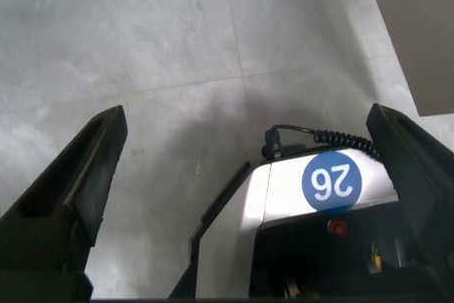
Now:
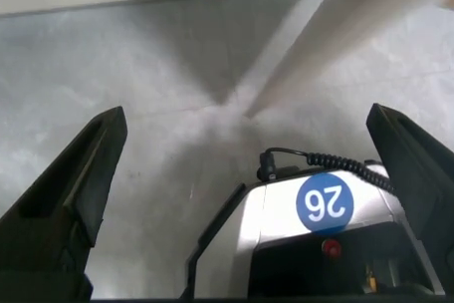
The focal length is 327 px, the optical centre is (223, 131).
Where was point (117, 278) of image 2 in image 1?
[123, 253]
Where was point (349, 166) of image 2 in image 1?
[359, 145]
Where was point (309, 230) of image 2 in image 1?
[314, 209]
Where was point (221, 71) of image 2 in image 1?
[226, 44]
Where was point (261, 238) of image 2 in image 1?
[265, 217]
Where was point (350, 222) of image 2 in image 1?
[357, 202]
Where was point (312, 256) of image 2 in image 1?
[317, 235]
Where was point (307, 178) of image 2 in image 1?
[313, 157]
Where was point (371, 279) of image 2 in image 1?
[377, 257]
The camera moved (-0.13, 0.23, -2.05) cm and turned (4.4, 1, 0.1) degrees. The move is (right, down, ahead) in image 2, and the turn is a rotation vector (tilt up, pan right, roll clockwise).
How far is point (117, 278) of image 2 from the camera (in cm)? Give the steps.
Match in image 1: (123, 253)
Lens distortion: small
With the camera's turn undone = (123, 253) rotated by (-4.4, -1, -0.1) degrees = (114, 283)
Parallax in y = 283 − 278 = 5 px, too small to triangulate
Estimated depth ≈ 69.6 cm
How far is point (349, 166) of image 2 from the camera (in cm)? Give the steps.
Match in image 1: (359, 145)
Lens distortion: small
With the camera's turn undone = (359, 145) rotated by (-4.4, -1, -0.1) degrees = (353, 170)
Parallax in x = 353 − 349 = 4 px, too small to triangulate
Estimated depth ≈ 52.2 cm
